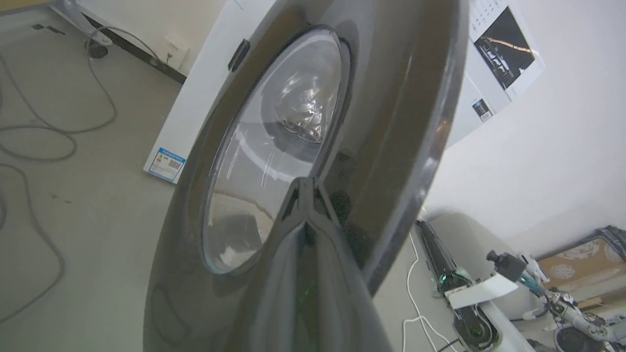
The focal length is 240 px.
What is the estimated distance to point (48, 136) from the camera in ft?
1.78

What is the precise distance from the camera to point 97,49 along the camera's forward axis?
767 millimetres

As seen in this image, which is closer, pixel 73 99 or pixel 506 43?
pixel 506 43

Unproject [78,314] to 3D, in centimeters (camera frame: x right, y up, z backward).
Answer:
(-43.8, -27.4, -41.9)

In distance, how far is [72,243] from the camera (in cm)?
47.2

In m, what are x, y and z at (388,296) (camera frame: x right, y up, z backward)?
(0.341, -0.563, -1.043)

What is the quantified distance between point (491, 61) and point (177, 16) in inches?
39.58

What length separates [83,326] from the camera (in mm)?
416

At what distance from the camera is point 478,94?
542 millimetres

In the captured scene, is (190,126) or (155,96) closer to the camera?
(190,126)

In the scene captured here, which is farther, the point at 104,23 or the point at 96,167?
the point at 104,23

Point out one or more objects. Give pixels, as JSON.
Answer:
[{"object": "cable", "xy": [59, 132]}]

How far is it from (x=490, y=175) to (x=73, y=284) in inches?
66.23

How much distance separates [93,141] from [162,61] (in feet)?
1.62

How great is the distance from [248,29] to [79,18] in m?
0.84

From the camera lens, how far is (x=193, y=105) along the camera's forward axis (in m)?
0.52

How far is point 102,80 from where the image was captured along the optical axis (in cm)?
72.0

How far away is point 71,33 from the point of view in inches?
28.93
